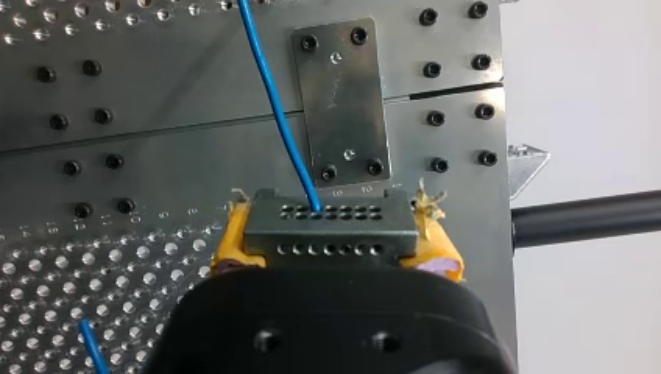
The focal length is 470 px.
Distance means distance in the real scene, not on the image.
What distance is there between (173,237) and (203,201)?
0.034 m

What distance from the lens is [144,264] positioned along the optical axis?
0.333 metres

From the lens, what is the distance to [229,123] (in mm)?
307

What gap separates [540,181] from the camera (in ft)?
1.155

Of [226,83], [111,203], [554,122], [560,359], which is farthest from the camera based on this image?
[560,359]

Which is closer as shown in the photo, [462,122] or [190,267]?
[462,122]

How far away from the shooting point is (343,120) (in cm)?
29.9

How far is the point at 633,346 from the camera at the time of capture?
14.71 inches

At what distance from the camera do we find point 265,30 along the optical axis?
29.2 centimetres

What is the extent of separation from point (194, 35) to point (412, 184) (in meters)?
0.169

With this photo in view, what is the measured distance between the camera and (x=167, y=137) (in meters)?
0.310

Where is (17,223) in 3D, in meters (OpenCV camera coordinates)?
(-0.219, 0.016, 0.328)

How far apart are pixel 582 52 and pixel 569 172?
3.37 inches

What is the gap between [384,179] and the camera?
307 millimetres

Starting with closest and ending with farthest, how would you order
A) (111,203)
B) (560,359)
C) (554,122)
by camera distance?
1. (111,203)
2. (554,122)
3. (560,359)

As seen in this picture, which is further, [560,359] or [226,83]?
[560,359]

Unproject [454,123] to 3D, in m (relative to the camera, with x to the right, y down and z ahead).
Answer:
(0.079, -0.049, 0.302)

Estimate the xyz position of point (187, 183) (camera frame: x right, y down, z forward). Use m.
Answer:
(-0.098, -0.011, 0.317)

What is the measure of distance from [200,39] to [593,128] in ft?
0.926

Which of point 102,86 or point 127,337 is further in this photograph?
point 127,337

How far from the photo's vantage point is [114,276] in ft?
1.102

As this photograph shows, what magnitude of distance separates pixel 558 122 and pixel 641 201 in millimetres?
85

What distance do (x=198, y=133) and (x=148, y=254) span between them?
3.74 inches
